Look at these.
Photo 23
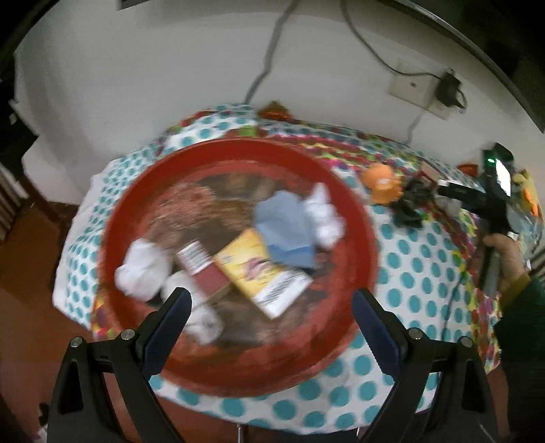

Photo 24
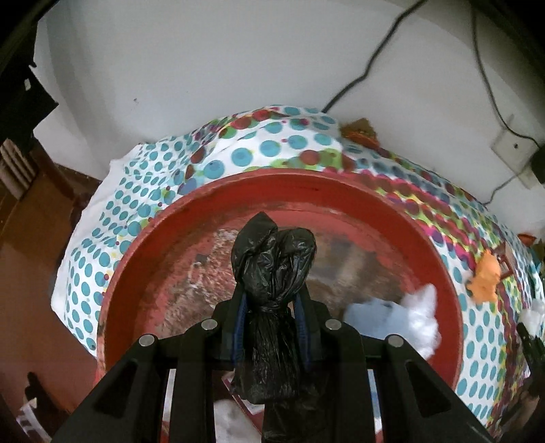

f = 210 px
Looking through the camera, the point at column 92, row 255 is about 27 cm away.
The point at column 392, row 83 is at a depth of 20 cm.
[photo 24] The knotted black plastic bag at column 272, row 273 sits 10 cm from the camera.
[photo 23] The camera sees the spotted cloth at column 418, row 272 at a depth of 24 cm.
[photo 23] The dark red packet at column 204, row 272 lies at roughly 19 cm from the camera.
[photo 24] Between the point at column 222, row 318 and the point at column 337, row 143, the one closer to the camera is the point at column 222, row 318.
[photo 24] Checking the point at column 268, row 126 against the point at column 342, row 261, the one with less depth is the point at column 342, row 261.
